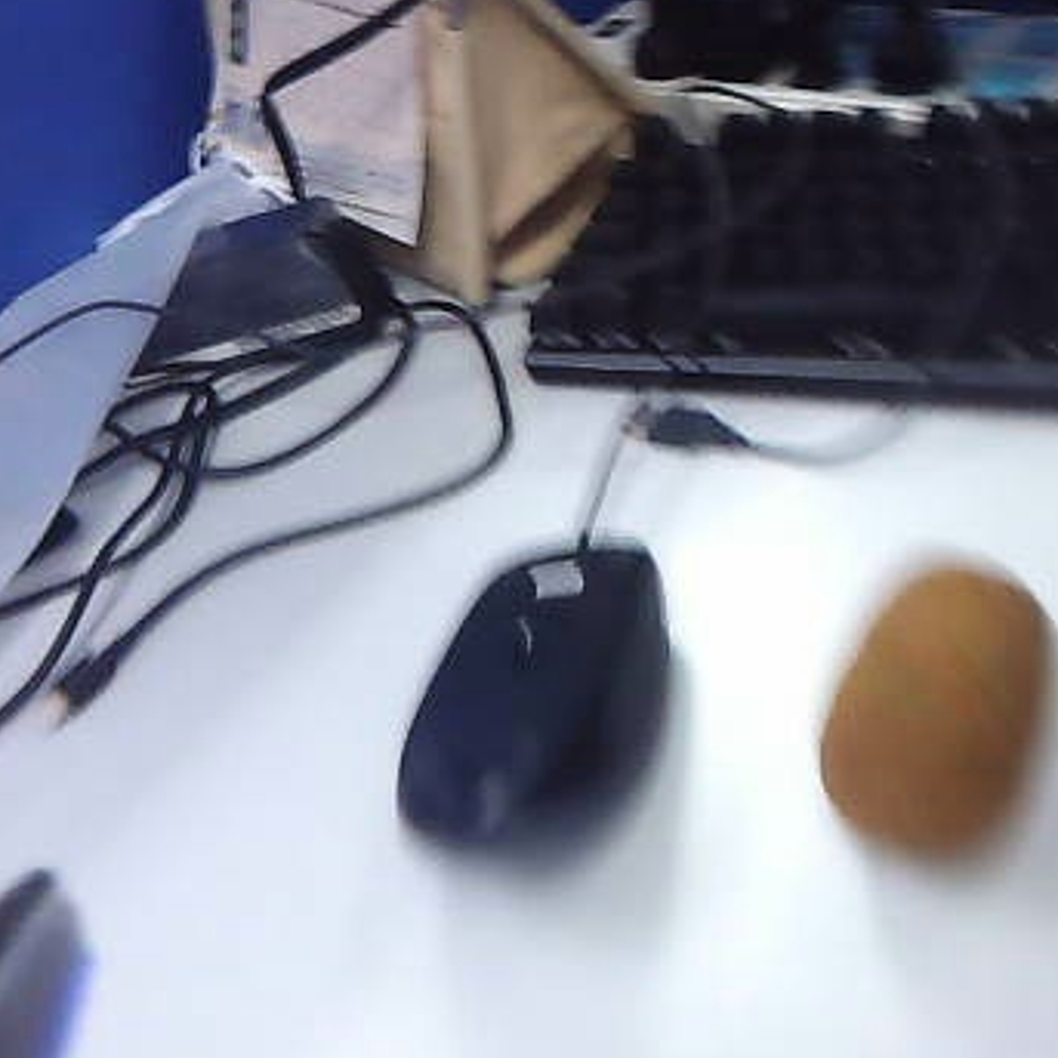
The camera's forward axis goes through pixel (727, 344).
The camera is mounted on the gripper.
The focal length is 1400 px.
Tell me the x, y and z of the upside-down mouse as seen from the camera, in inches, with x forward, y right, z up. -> 13.9, -1.9, -3.4
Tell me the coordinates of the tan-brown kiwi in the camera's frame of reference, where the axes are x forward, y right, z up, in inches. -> 12.2, 1.9, -3.1
